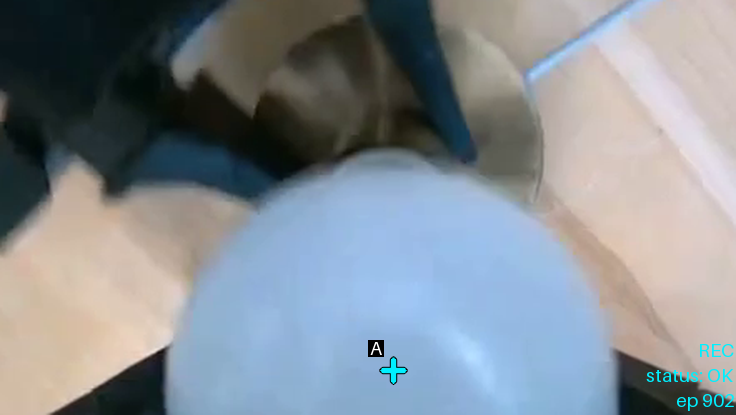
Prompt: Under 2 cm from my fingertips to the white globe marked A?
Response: No.

